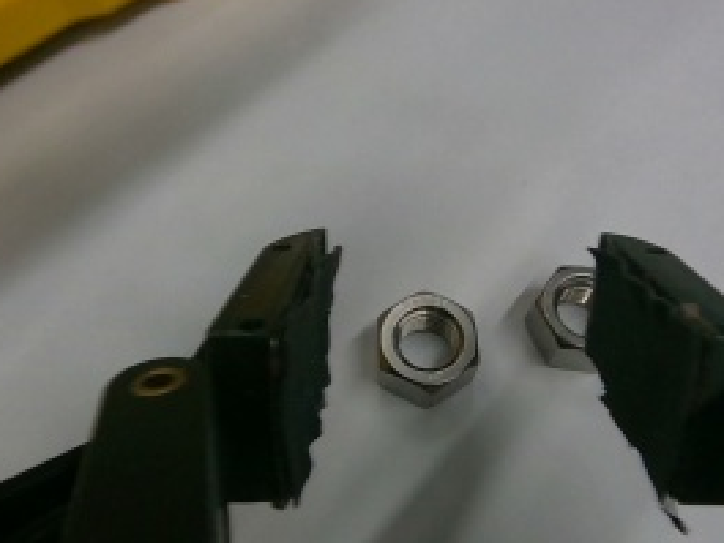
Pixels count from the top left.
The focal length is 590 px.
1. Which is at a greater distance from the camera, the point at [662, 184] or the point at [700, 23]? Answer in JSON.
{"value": "point at [700, 23]"}
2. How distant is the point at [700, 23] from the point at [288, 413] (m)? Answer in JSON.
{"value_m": 0.187}
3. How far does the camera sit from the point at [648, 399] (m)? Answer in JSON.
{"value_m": 0.079}
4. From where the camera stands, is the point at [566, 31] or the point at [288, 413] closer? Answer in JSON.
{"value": "point at [288, 413]"}
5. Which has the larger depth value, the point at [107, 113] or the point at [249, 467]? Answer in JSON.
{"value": "point at [107, 113]"}
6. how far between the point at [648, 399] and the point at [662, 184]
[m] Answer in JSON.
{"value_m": 0.094}
